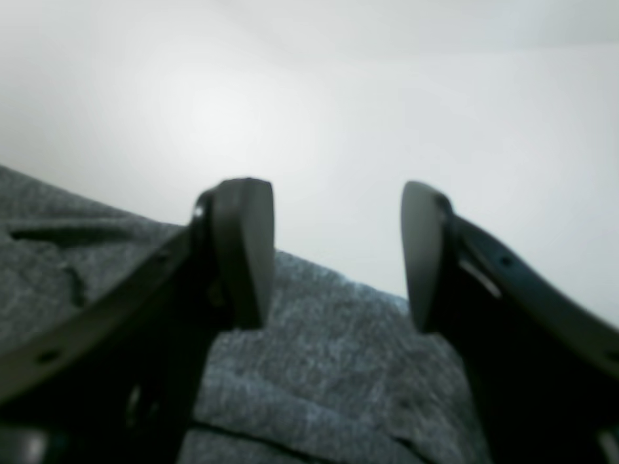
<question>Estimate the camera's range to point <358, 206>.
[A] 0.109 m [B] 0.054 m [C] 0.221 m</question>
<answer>C</answer>
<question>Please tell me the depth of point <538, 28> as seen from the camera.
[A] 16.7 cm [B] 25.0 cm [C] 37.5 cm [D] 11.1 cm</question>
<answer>B</answer>
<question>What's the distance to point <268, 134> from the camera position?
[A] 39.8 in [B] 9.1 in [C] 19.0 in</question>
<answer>B</answer>
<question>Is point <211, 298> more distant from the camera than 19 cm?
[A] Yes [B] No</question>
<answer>B</answer>
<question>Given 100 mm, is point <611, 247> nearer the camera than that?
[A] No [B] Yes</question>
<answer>A</answer>
